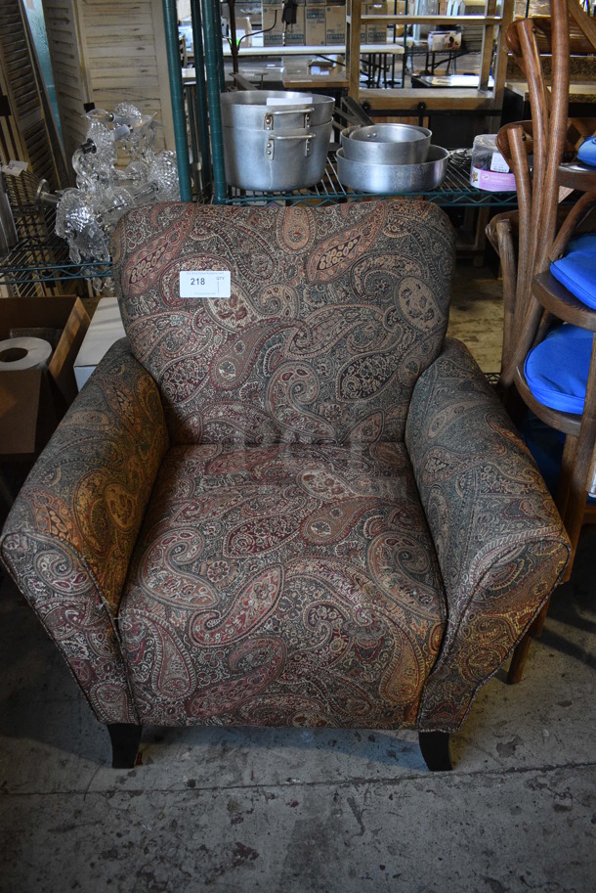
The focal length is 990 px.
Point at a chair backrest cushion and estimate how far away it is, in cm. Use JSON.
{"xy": [286, 317], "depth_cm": 193.0}
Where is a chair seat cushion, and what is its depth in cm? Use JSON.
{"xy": [282, 590], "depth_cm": 164.2}
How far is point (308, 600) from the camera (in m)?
1.634
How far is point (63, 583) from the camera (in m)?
1.570
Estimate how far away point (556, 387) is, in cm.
176.1
